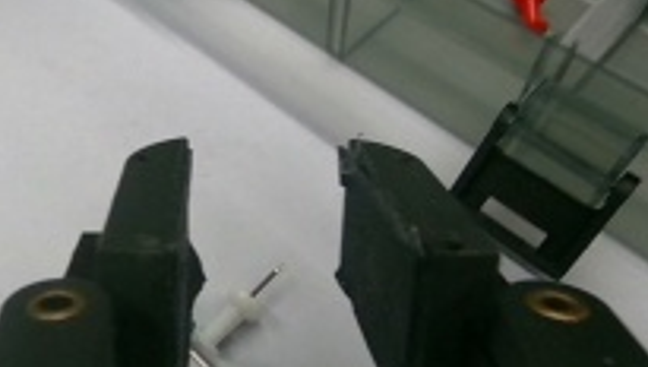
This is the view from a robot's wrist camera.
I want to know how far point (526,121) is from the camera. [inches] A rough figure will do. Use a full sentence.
From the lens, point (526,121) is about 5 inches away.

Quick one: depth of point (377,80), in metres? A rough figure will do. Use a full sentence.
From the viewpoint of this photo, point (377,80) is 0.17 metres away.

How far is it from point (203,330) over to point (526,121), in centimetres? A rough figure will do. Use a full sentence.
distance from point (203,330) to point (526,121) is roughly 7 centimetres

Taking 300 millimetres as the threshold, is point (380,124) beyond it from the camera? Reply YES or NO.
NO

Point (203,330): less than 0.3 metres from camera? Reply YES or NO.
YES

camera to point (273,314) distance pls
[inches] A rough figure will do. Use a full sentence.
Point (273,314) has a depth from the camera of 6 inches.

